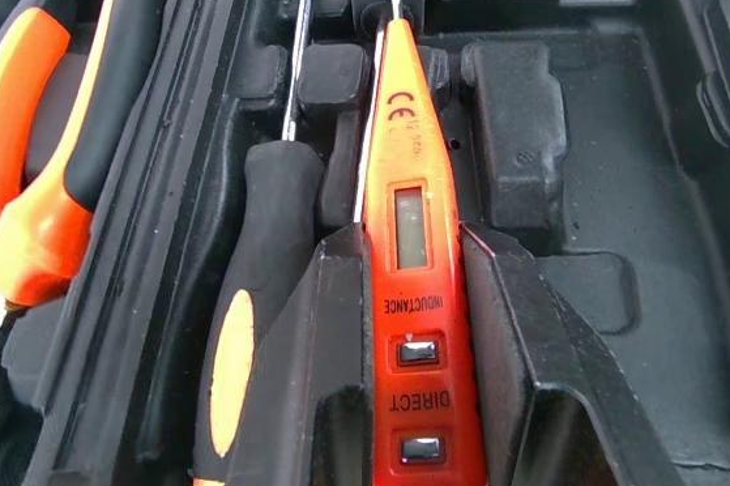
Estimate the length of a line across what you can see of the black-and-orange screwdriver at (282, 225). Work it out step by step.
True size ≈ 1.6 cm
Edges: (245, 218), (314, 232)
Size in pixels = √((314 − 245)² + (232 − 218)²) = 70 px
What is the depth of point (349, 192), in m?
0.120
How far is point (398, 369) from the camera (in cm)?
8.0
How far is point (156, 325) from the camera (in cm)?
10.4
